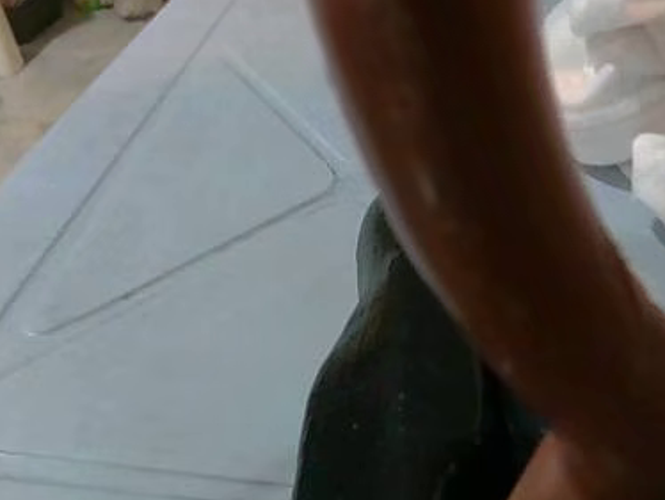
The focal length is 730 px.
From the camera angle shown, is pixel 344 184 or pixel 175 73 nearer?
pixel 344 184

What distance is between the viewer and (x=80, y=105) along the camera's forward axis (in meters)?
0.228

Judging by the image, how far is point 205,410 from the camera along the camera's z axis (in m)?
0.146

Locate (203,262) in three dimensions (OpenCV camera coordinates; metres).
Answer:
(-0.030, 0.003, 0.177)

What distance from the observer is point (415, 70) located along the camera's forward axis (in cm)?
4.9

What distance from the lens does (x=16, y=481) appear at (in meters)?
0.138

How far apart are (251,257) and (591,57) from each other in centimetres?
9.7

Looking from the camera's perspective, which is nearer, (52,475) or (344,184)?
(52,475)

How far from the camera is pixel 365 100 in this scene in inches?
1.99

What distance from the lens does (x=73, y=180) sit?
200 millimetres

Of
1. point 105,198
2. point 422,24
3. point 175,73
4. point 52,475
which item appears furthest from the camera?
point 175,73

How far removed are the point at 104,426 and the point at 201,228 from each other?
5.6cm

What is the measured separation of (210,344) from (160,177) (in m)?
0.062

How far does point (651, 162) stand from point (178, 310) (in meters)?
0.110

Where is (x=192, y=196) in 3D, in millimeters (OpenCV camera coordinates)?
(-36, -14, 195)

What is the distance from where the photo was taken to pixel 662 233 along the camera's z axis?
175 millimetres

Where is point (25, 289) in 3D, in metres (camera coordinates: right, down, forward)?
(-0.068, 0.008, 0.173)

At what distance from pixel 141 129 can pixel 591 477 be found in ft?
0.617

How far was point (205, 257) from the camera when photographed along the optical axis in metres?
0.178

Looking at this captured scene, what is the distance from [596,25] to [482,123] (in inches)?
5.28

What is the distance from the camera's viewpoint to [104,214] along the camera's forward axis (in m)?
0.191

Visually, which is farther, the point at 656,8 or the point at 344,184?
the point at 344,184

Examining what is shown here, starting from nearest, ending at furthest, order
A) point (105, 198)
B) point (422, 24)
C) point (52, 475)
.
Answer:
point (422, 24), point (52, 475), point (105, 198)
